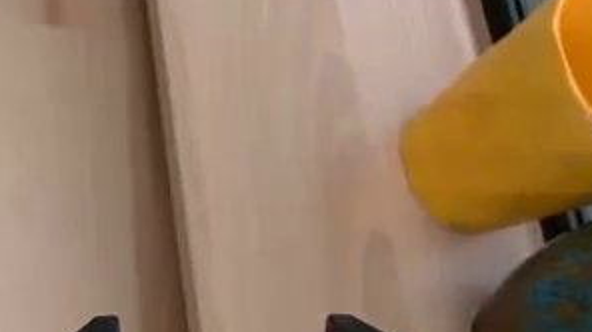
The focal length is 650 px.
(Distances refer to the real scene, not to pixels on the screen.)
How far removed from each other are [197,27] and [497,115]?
0.14 m

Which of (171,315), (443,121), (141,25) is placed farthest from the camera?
(141,25)

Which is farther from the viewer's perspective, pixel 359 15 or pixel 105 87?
pixel 359 15

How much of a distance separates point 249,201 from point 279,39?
0.295ft

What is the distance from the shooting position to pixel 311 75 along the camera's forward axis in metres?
0.33

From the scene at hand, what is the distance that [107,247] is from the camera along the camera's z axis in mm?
290

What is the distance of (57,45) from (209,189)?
0.385ft

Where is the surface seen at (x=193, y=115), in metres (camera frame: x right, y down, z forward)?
(-0.046, -0.023, 0.287)

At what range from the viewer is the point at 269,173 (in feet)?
0.97

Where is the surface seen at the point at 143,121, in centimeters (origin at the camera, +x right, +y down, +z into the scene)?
(-7.9, -2.3, 32.7)

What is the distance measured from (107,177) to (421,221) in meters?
0.15

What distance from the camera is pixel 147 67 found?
34.1cm

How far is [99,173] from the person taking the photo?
0.993 feet

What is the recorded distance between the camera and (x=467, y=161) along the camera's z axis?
1.012 feet

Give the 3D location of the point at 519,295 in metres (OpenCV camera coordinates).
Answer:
(0.092, 0.055, 0.290)

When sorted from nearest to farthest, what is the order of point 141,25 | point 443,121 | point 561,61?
point 561,61 → point 443,121 → point 141,25

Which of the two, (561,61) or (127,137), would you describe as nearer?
(561,61)

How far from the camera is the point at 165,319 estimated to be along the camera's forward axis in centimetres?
29.1

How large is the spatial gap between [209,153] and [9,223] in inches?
3.73

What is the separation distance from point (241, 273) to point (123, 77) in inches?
5.05

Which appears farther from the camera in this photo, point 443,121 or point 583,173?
point 443,121

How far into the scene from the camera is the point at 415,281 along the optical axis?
0.32 m

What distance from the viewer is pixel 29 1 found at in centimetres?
32.0
